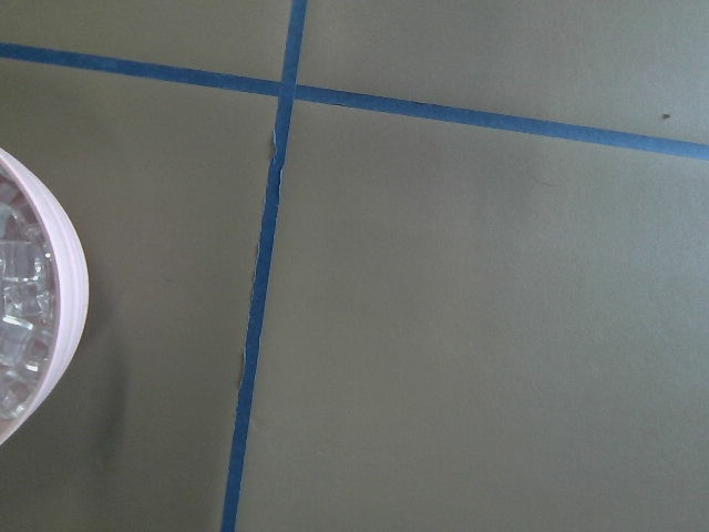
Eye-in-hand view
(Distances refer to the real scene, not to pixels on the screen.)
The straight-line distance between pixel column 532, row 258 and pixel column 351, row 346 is 14 cm.
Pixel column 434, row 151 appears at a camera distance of 35 cm.
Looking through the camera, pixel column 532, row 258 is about 35 cm away.
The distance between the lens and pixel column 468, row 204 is 35 cm.
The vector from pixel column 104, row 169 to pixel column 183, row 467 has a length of 21 cm.
